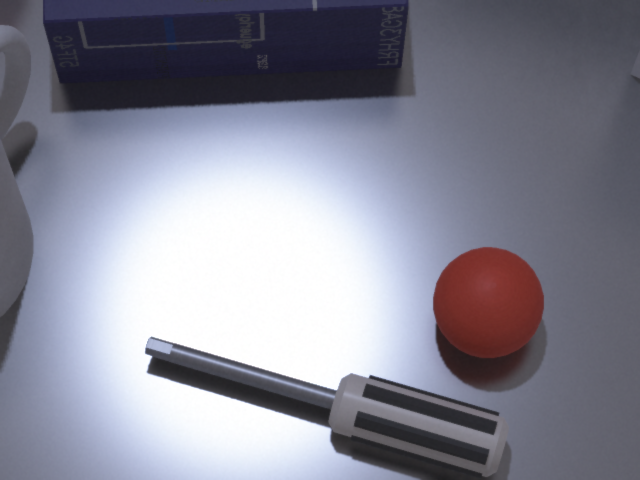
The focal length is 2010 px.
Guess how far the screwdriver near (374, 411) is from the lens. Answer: approximately 75.8 cm
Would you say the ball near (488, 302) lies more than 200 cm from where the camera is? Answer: no
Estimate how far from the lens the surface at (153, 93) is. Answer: approximately 82.7 cm
